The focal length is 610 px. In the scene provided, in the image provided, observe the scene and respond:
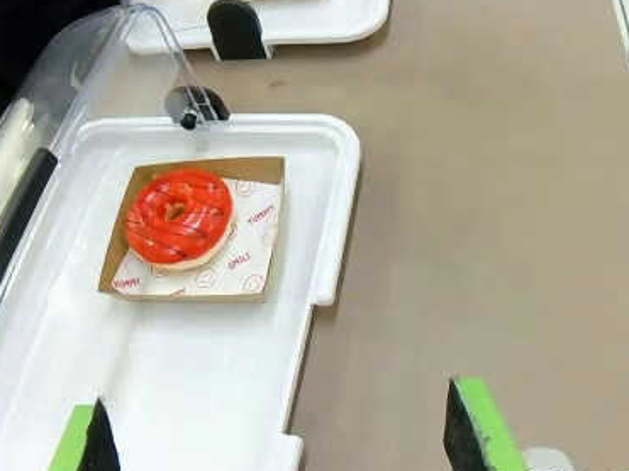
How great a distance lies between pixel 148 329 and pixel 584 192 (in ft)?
1.230

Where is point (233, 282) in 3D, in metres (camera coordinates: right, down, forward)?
(-0.063, 0.037, 0.476)

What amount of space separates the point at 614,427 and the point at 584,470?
0.037m

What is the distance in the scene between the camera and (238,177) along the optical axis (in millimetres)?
523

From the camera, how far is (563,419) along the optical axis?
390 millimetres

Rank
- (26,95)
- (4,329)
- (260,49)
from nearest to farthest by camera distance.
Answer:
(26,95), (4,329), (260,49)

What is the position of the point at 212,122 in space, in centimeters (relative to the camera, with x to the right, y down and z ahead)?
(-9.3, -10.3, 55.2)

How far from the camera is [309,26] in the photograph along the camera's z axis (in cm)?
61.6

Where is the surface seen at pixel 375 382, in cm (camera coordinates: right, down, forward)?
(4.4, 10.4, 42.9)

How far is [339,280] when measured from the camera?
1.565 feet

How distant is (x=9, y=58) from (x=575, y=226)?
0.753 meters

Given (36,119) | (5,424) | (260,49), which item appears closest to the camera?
(36,119)

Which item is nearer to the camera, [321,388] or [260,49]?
[321,388]

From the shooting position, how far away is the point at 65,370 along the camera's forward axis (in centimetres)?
46.9

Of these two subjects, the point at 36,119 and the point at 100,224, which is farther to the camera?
the point at 100,224

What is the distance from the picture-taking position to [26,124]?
1.238ft

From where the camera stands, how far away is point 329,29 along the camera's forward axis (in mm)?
598

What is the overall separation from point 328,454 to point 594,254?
0.252m

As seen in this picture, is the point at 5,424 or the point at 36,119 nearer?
the point at 36,119

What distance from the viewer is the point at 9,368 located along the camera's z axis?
48.0cm

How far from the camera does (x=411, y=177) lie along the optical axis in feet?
1.695

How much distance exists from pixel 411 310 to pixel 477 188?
122mm

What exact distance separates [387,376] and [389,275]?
3.24 inches
